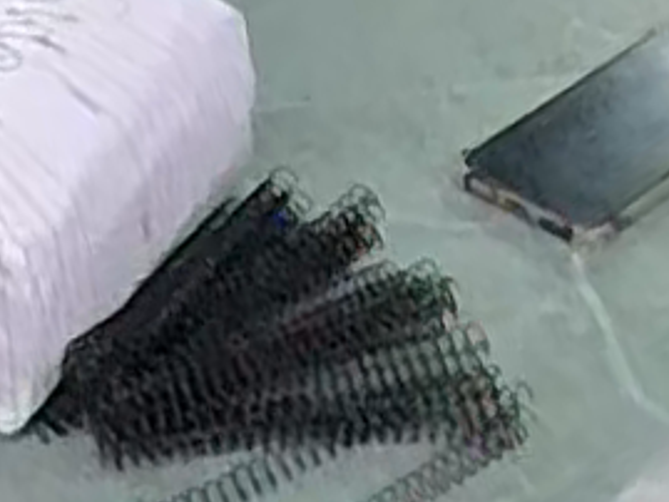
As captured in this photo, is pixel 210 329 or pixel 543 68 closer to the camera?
pixel 210 329

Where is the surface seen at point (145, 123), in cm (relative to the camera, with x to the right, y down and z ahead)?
(-7.2, -4.9, 58.4)

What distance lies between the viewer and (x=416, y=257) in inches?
25.92

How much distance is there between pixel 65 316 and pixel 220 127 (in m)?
0.112

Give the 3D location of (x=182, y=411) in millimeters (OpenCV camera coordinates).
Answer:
(-56, 59, 570)

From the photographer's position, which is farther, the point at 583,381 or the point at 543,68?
the point at 543,68

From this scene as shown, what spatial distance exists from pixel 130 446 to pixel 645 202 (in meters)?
0.274

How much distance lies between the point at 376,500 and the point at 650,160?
0.254 metres

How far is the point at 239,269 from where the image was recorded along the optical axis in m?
0.628

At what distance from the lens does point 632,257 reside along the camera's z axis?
67.7 cm

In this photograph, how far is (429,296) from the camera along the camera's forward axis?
63.3 cm

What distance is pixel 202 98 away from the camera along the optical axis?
612 millimetres

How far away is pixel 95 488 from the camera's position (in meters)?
0.549

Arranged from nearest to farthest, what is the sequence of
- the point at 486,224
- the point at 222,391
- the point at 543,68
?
the point at 222,391 < the point at 486,224 < the point at 543,68

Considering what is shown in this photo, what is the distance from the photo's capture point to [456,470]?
56.8 centimetres

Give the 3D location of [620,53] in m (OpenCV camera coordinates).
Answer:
(0.149, -0.103, 0.806)

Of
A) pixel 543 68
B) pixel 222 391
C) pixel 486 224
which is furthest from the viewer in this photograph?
pixel 543 68

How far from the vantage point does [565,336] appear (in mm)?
623

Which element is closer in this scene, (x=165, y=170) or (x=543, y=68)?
(x=165, y=170)

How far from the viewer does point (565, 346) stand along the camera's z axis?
0.620 m

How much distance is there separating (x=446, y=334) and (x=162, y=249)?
0.117 m

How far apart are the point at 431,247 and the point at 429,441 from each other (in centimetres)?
11.6

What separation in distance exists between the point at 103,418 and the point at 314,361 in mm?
84
